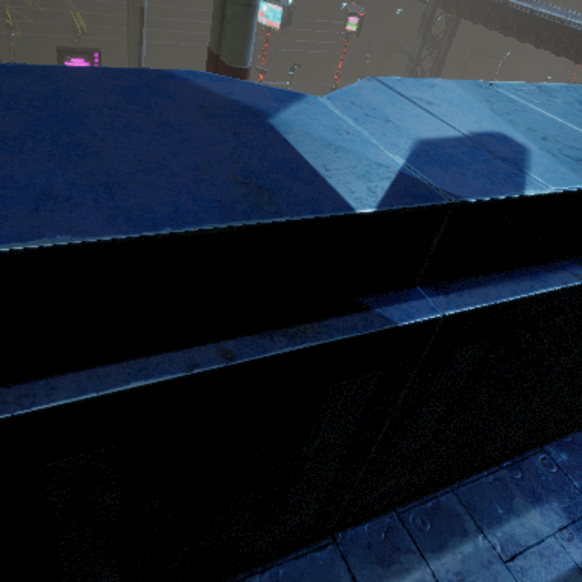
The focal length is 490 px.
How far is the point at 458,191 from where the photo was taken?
1658 millimetres

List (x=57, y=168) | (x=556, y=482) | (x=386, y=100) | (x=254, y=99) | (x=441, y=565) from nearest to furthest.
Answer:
(x=57, y=168), (x=254, y=99), (x=386, y=100), (x=441, y=565), (x=556, y=482)

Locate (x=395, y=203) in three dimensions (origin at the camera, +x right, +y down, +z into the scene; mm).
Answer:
(317, -279, 1503)

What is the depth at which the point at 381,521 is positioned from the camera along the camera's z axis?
292 centimetres

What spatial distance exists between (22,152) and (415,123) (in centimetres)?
156

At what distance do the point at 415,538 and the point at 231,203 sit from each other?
7.80 ft

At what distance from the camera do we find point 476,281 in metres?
1.92

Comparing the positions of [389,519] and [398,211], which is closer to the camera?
[398,211]

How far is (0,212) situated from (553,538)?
334 cm

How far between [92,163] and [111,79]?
2.33ft

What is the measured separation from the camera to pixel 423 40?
3485 centimetres

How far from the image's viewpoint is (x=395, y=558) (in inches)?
110

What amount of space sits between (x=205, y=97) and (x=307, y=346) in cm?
108

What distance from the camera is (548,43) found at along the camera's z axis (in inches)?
1048

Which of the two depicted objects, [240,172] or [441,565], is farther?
[441,565]

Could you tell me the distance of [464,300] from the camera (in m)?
1.82

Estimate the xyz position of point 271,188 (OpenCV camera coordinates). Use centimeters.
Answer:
(-6, -31, 142)

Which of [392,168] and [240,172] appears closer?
[240,172]

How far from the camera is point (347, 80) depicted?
4978cm

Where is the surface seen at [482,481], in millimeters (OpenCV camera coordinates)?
(1172, 1139, 3261)

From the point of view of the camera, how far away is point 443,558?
285 centimetres

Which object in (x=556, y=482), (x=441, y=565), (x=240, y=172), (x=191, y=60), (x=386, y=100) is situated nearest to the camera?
(x=240, y=172)

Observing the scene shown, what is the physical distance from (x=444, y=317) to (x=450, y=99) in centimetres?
135
